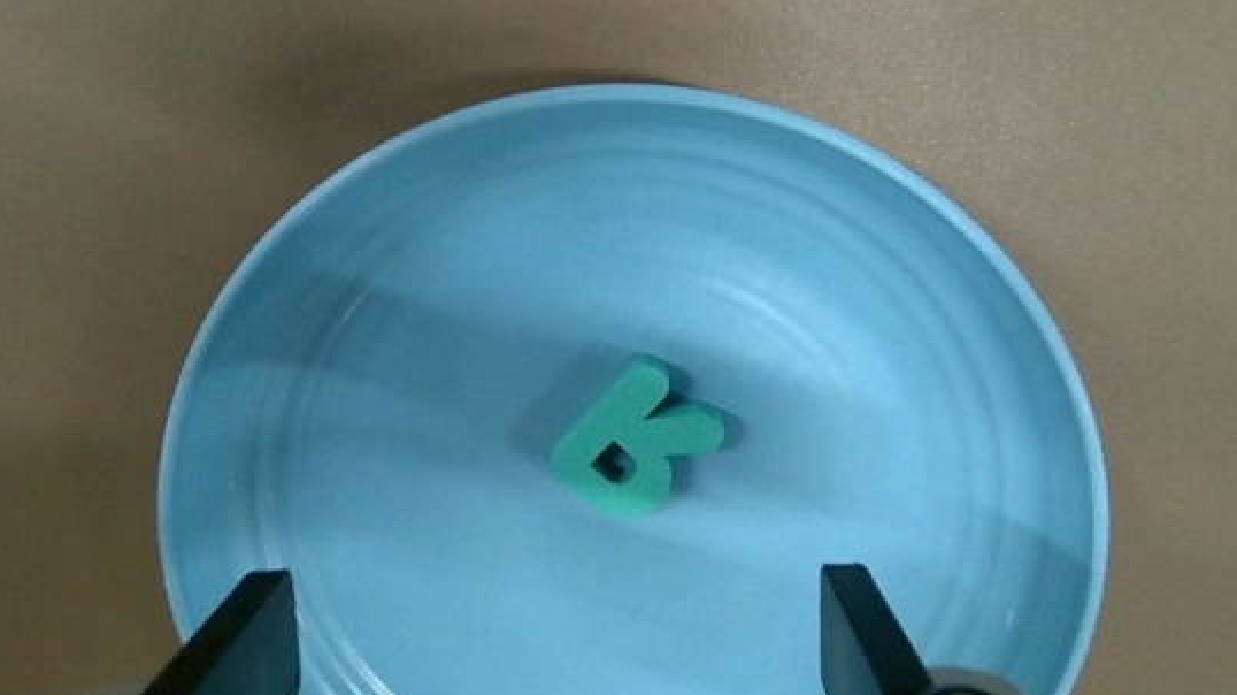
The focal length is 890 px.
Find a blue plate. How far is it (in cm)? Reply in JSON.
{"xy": [513, 643], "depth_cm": 21.3}
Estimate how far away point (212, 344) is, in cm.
17.8
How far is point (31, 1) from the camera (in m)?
0.188
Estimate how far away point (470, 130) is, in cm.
16.7
